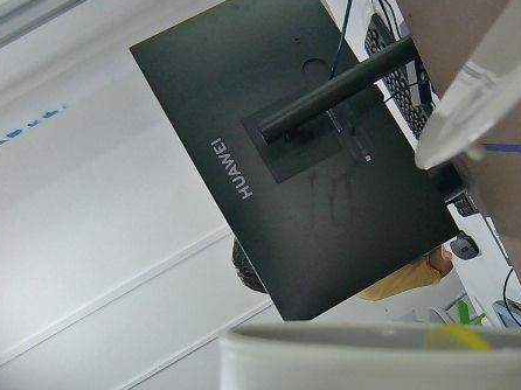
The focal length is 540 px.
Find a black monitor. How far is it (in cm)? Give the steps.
Position in the image: (328, 207)
Edge pixels: (209, 190), (379, 92)
Apparent span = sqrt((379 - 209)**2 + (190 - 92)**2) = 196 px
Actual span ~ 31.5 cm
Depth = focal length * actual span / apparent span = 540 * 31.5 / 196 = 86.8 cm
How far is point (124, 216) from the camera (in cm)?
256.2
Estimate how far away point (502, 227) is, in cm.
78.3
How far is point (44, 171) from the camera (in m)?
2.468
